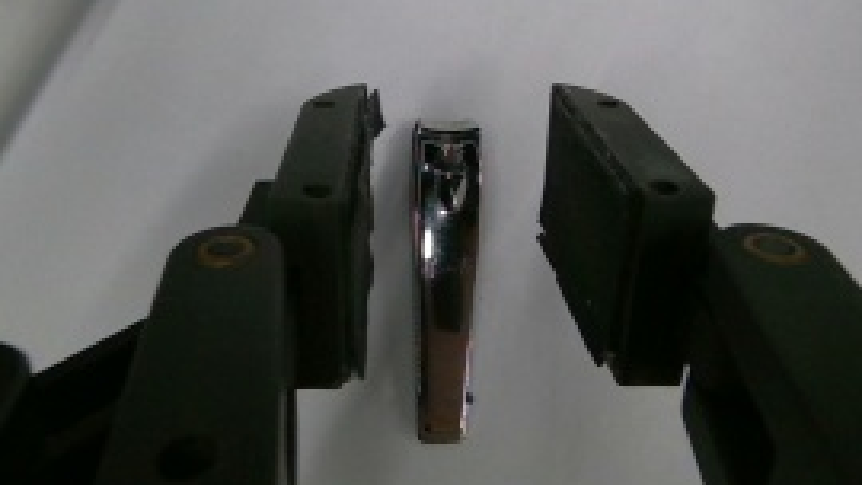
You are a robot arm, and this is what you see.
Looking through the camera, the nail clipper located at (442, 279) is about 12 cm away.
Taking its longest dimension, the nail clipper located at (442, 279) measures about 6 cm.
